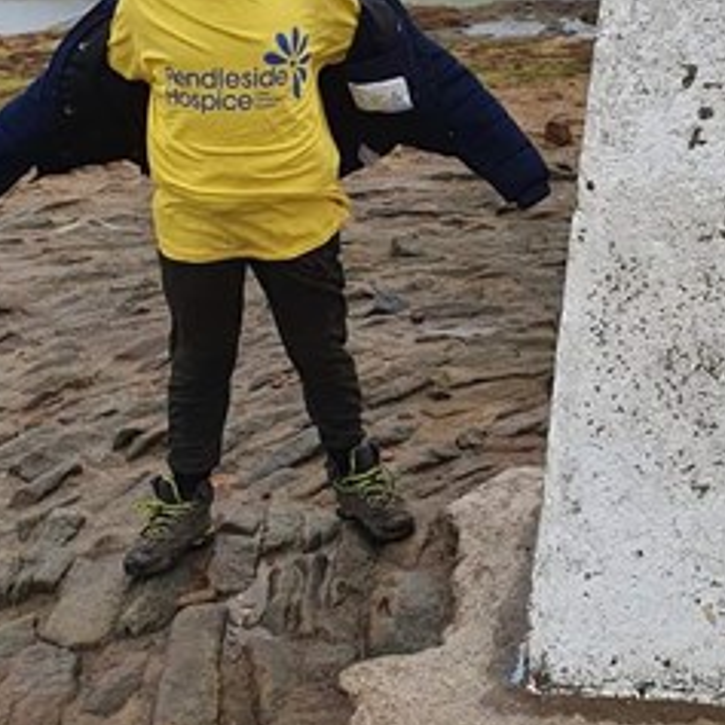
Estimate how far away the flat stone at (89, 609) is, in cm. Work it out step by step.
Edges: (115, 554), (67, 650)
Physical size: about 35.6 cm
Size in the image = sqrt((115 - 67)^2 + (650 - 554)^2) = 107 px
Focal length: about 1450 px
Depth = focal length * physical size / size in the image = 1450 * 35.6 / 107 = 482.4 cm
